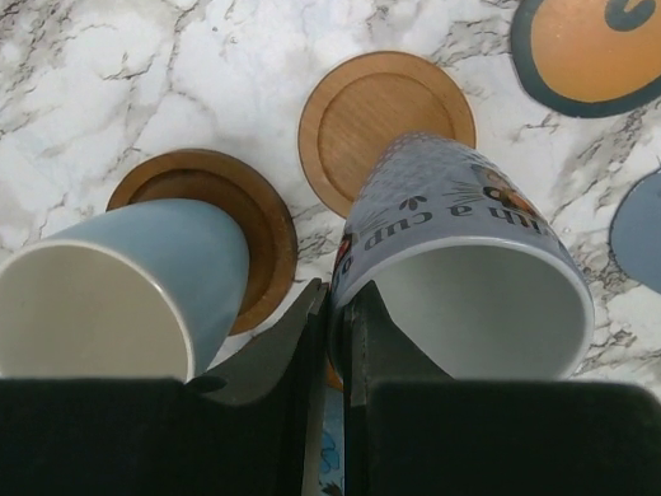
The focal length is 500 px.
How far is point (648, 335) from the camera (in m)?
0.276
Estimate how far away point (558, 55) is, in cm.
23.9
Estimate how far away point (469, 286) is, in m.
0.177
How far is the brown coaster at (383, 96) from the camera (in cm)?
25.3
